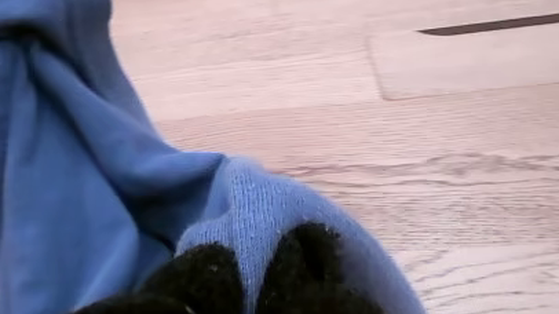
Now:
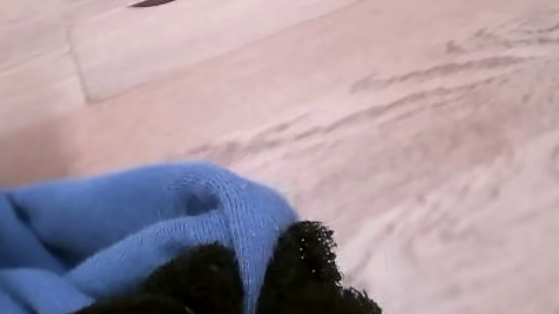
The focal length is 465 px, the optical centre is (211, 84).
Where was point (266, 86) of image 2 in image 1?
[534, 123]
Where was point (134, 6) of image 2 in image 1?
[421, 31]
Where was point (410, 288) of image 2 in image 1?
out of view
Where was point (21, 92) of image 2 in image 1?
[333, 78]
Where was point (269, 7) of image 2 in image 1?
[545, 60]
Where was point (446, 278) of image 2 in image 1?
out of view
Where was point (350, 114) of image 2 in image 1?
out of view
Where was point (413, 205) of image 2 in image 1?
out of view
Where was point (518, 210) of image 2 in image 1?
out of view
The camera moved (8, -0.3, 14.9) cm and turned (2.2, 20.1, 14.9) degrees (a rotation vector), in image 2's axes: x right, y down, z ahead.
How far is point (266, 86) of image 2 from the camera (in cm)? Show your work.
In image 1: (534, 123)
Lens distortion: small
With the camera's turn undone = (534, 123) rotated by (-2.2, -20.1, -14.9) degrees = (336, 81)
Disparity in x = 336 - 266 = 70 px
Pixels from centre = 336 - 211 = 125 px
Depth = (focal length × move right - pixels from centre × move ahead) / disparity = (465 × 8 - 125 × 14.9) / 70 = (3720 - 1862.5) / 70 = 1857.5 / 70 = 26.5 cm
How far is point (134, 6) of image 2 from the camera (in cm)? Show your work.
In image 1: (421, 31)
Lens distortion: small
With the camera's turn undone = (421, 31) rotated by (-2.2, -20.1, -14.9) degrees = (230, 25)
Disparity in x = 230 - 134 = 96 px
Pixels from centre = 230 - 211 = 19 px
Depth = (focal length × move right - pixels from centre × move ahead) / disparity = (465 × 8 - 19 × 14.9) / 96 = (3720 - 283.1) / 96 = 3436.9 / 96 = 35.8 cm
